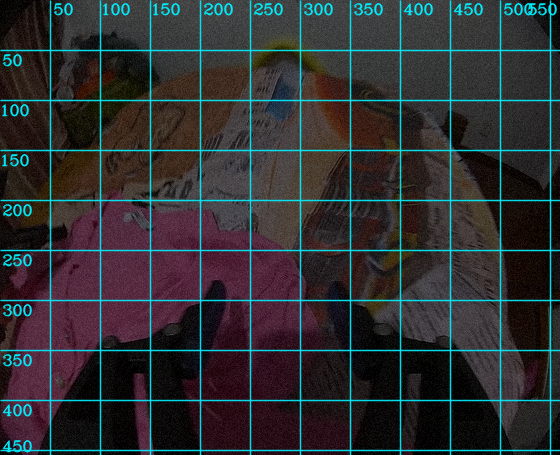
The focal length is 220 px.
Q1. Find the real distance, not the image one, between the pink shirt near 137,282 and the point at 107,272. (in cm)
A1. 4.2cm

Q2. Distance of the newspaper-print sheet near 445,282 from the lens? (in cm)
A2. 11.5cm

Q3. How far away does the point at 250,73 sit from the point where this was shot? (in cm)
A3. 41.9cm

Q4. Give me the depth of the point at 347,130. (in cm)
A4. 30.1cm

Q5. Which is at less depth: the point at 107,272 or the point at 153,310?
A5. The point at 153,310

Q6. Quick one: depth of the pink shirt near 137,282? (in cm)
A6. 13.6cm

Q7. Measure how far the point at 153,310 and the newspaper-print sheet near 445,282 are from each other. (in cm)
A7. 19.0cm

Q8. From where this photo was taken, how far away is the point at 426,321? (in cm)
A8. 10.6cm

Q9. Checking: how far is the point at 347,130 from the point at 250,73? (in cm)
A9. 28.8cm

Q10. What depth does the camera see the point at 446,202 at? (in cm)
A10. 19.9cm

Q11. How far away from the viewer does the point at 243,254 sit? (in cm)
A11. 14.4cm

